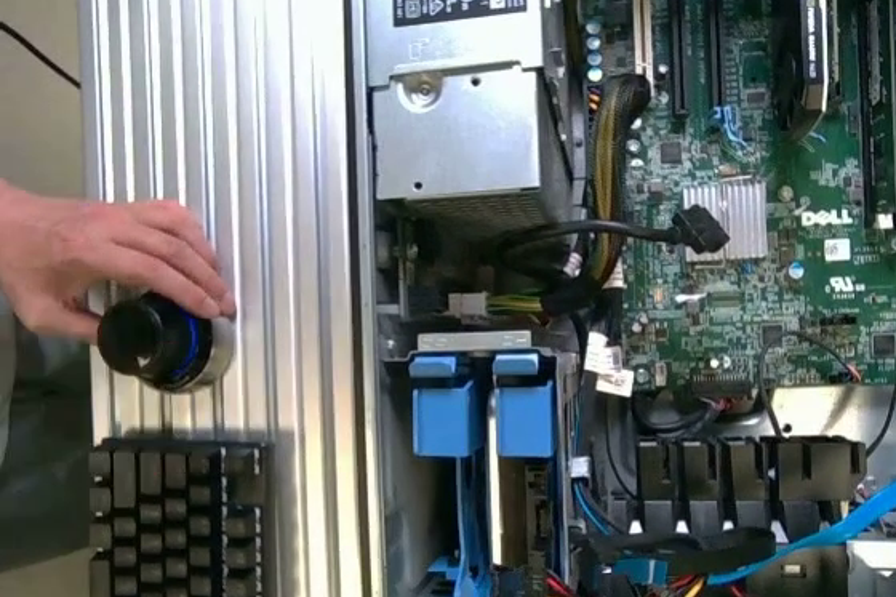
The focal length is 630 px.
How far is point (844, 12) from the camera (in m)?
0.344
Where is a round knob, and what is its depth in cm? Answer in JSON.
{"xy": [157, 343], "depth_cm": 38.7}
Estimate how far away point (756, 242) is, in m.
0.347
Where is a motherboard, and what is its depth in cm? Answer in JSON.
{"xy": [812, 116], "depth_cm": 29.2}
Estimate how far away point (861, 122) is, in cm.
34.4
